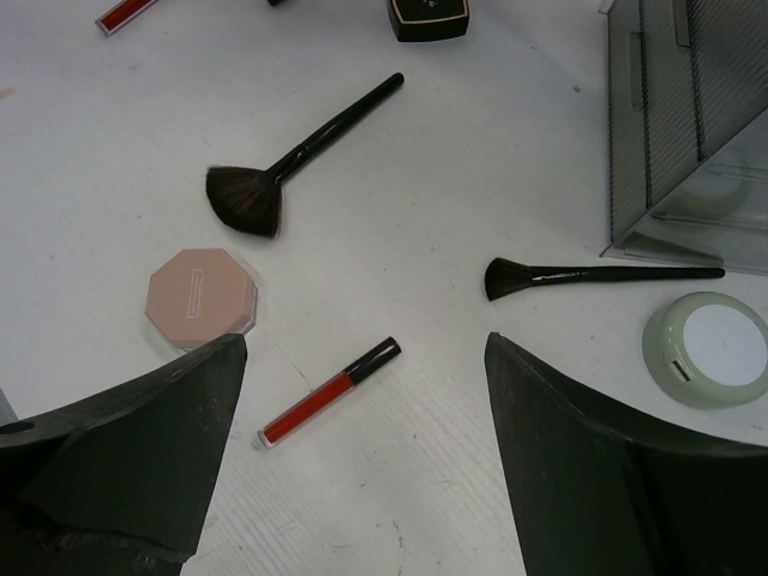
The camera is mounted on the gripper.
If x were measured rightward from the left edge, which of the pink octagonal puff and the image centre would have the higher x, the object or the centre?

the centre

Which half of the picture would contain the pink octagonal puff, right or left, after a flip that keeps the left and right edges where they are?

left

